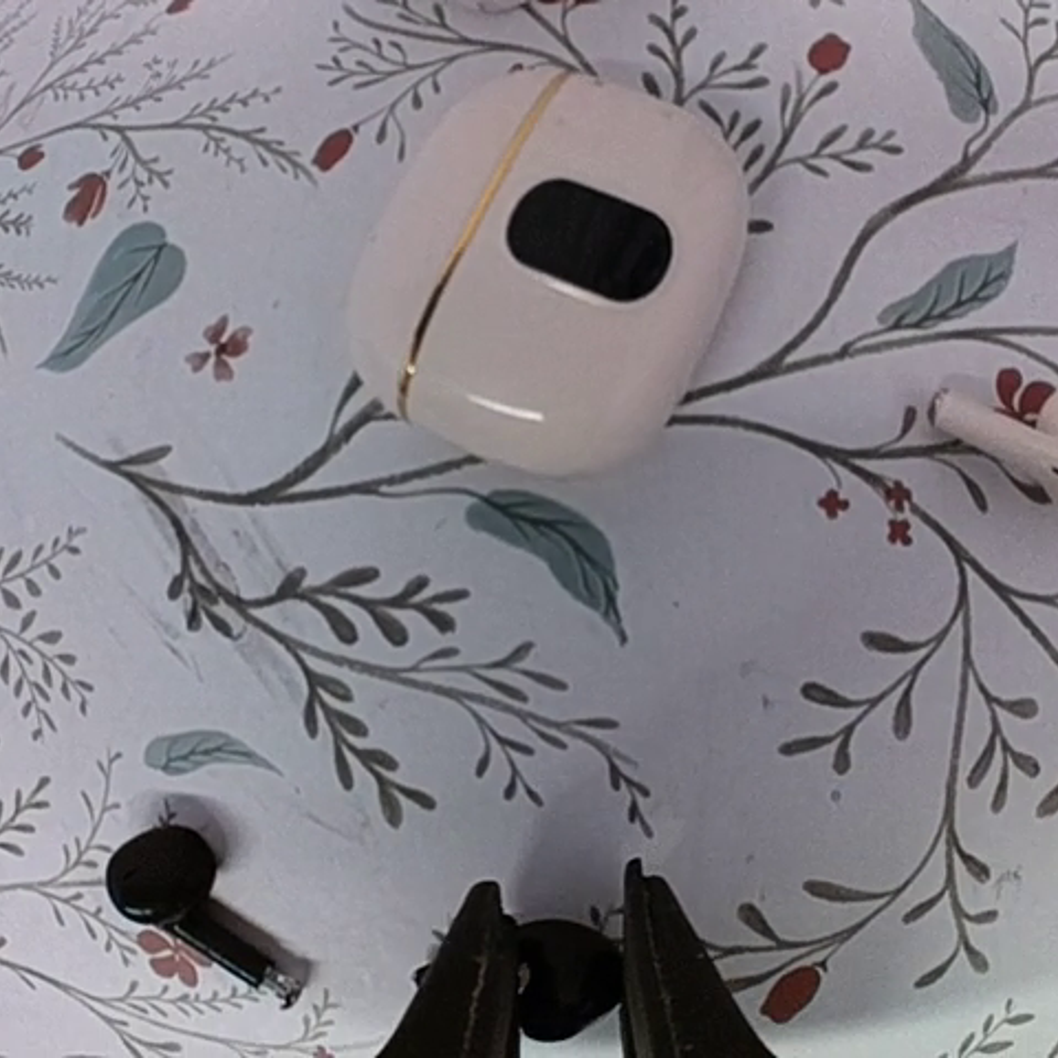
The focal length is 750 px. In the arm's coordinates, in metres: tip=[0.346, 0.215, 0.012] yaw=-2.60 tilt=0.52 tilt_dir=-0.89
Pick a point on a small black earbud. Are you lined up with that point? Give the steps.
Small black earbud: at (560, 979)
Going straight down, the gripper lands at: (571, 893)
Offset right in the picture ≈ -0.001 m
Offset up in the picture ≈ -0.010 m
Picture right, in the arm's axes = (cos(yaw), sin(yaw)) = (cos(-2.60), sin(-2.60)) = (-0.857, -0.516)
Picture up, in the arm's axes = (-sin(yaw), cos(yaw)) = (0.516, -0.857)
Move = offset right × picture right + offset up × picture up = -0.001 × (-0.857, -0.516) + (-0.010) × (0.516, -0.857) = (-0.004, 0.009) m
New position = tip + move = (0.346, 0.215) + (-0.004, 0.009) = (0.342, 0.224) m
Length of the move = √((-0.004)² + 0.009²) = 0.010 m
Lined up (within 0.02 m)? 0.010 < 0.02, so yes
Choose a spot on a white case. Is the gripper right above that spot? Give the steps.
White case: at (552, 270)
Going straight down, the gripper lands at: (571, 893)
Offset right in the picture ≈ 0.001 m
Offset up in the picture ≈ 0.080 m
Picture right, in the arm's axes = (cos(yaw), sin(yaw)) = (cos(-2.60), sin(-2.60)) = (-0.857, -0.516)
Picture up, in the arm's axes = (-sin(yaw), cos(yaw)) = (0.516, -0.857)
Move = offset right × picture right + offset up × picture up = 0.001 × (-0.857, -0.516) + 0.080 × (0.516, -0.857) = (0.040, -0.069) m
New position = tip + move = (0.346, 0.215) + (0.040, -0.069) = (0.386, 0.146) m
Length of the move = √(0.040² + (-0.069)²) = 0.080 m
Lined up (within 0.02 m)? 0.080 ≥ 0.02, so no
